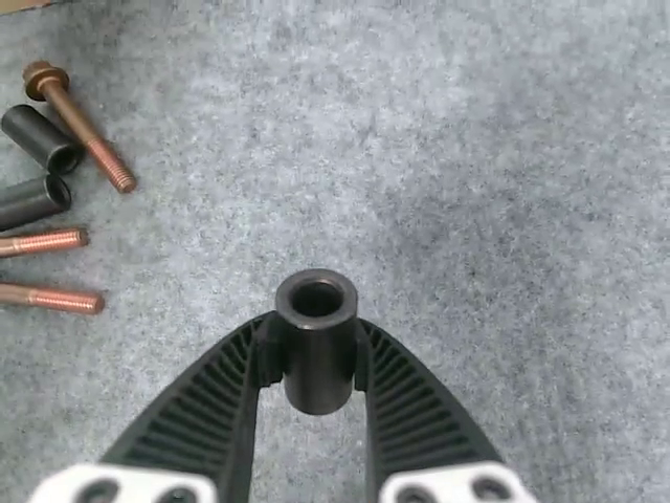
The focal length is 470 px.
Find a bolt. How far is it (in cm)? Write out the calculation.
Position in the image: (47, 83)
Endpoints: (29, 65), (132, 173)
Size in the image = sqrt((132 - 29)^2 + (173 - 65)^2) = 149 px
Actual size: about 7.0 cm
Distance from the camera = focal length * actual size / size in the image = 470 * 7.0 / 149 = 22.1 cm
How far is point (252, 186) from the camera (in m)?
0.22
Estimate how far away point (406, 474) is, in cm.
8.0
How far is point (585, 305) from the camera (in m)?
0.20
